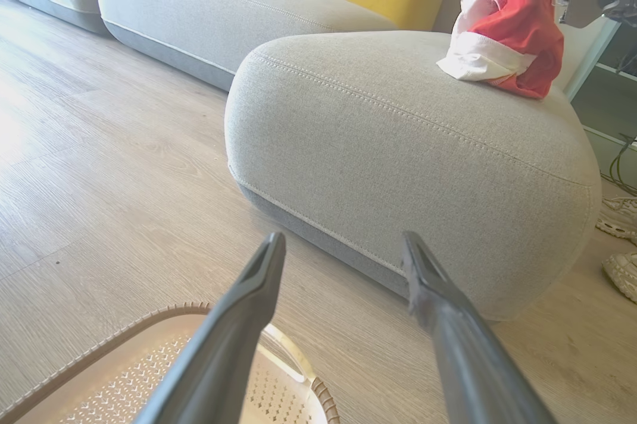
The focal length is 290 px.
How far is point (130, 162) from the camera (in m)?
0.687
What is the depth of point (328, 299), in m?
0.526
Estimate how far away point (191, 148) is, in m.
0.787
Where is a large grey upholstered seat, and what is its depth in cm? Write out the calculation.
Location: (381, 149)
Endpoints: (238, 71), (583, 245)
Apparent size = √((583 - 238)² + (245 - 71)²) = 386 px
Real size ≈ 53.5 cm
Distance = focal length × real size / apparent size = 290 × 53.5 / 386 = 40.2 cm
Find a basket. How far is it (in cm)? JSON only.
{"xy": [95, 393], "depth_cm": 26.0}
